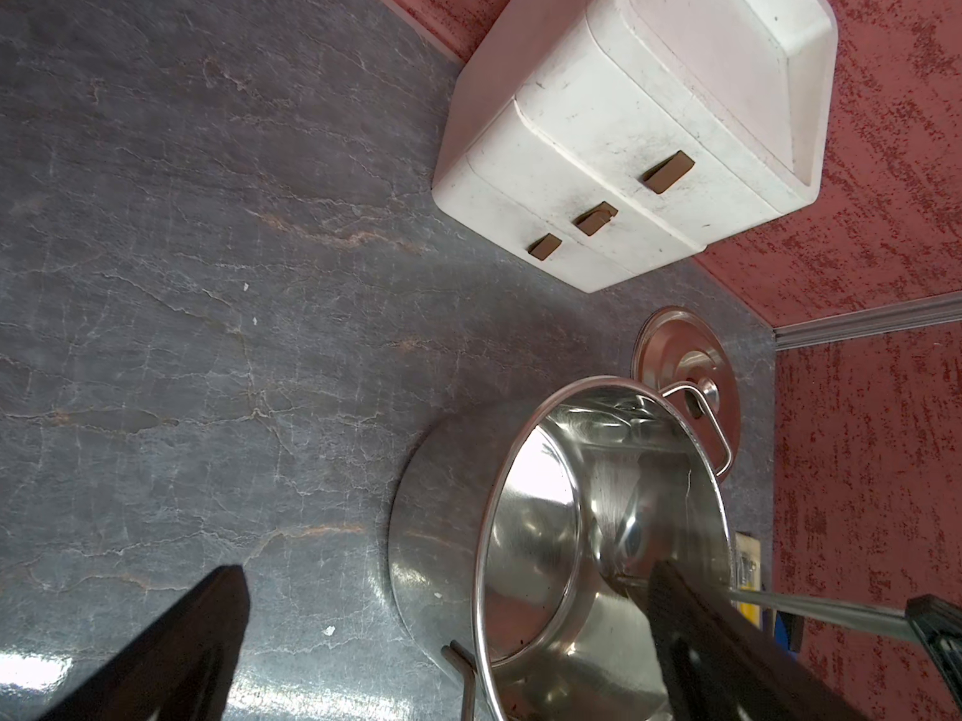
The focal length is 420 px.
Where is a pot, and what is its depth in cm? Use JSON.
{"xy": [549, 494], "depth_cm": 48.5}
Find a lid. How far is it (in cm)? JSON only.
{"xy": [678, 349], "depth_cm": 64.3}
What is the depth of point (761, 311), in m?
0.826
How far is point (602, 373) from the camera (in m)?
0.567
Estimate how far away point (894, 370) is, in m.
0.705
